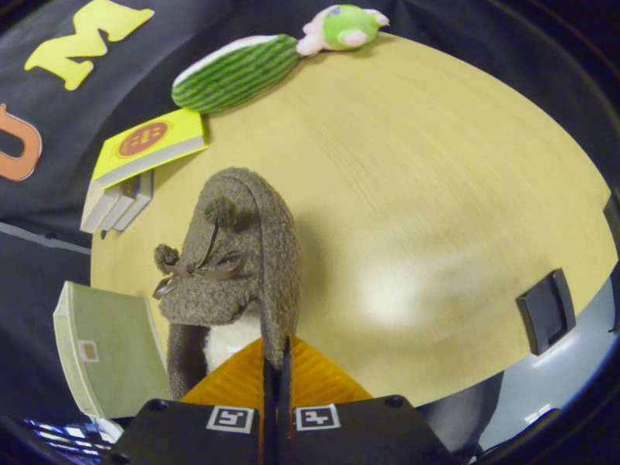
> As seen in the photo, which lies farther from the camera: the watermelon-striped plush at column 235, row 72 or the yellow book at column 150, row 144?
the yellow book
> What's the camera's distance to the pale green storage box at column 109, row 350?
25.2 centimeters
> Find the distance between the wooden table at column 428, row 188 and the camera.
24.2 centimeters
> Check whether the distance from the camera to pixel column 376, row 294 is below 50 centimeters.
yes
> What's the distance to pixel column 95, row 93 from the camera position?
41.3 centimeters
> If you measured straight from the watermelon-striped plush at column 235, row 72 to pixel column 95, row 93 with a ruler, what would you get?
49.0 centimeters
